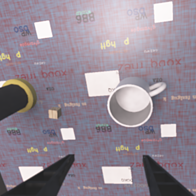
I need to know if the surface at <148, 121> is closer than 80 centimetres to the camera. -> yes
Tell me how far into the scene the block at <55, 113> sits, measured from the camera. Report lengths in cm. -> ~46.4 centimetres
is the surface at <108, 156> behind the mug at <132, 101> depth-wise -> yes
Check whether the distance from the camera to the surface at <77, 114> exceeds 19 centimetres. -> yes
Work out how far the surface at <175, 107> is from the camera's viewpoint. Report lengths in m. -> ~0.394 metres
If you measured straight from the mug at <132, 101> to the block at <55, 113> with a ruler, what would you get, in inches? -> ~7.9 inches
